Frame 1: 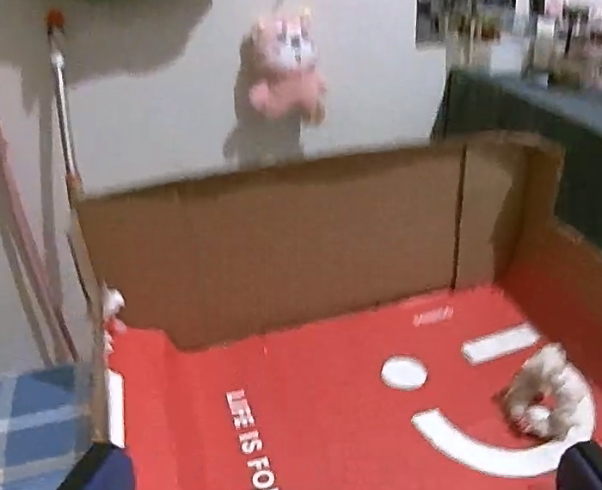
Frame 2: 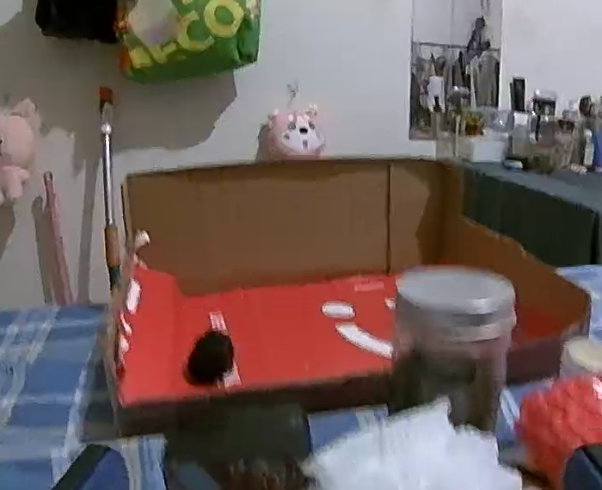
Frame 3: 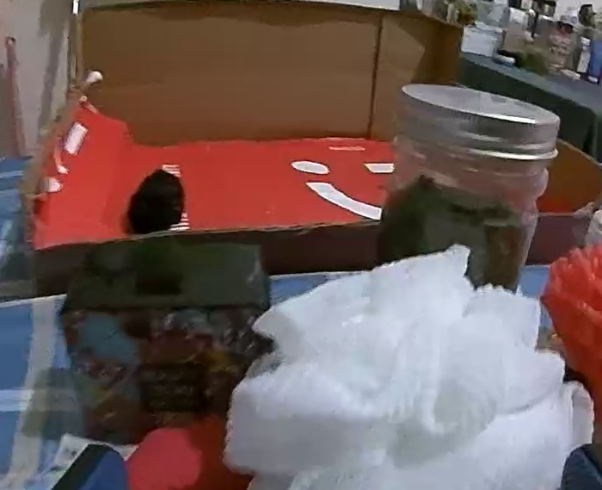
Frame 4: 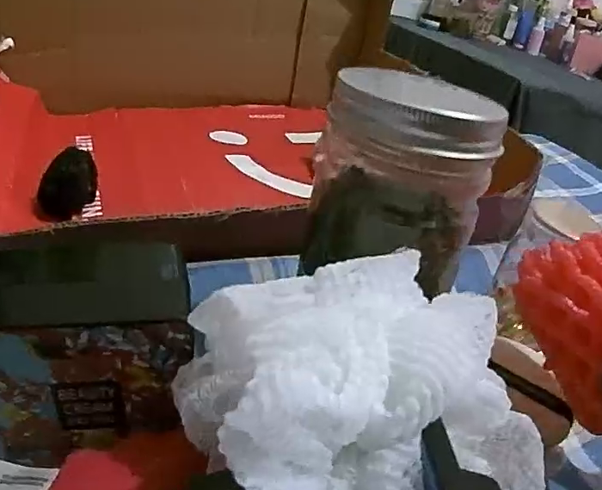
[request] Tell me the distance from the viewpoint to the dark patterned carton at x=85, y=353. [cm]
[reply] 13.9cm
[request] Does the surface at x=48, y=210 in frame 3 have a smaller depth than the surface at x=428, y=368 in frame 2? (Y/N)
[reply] N
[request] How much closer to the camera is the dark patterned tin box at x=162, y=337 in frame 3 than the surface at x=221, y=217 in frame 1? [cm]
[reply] 19.8cm
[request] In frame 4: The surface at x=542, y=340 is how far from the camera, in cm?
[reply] 15.4cm
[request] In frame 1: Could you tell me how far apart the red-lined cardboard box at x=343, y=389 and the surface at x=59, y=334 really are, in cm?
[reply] 114.4cm
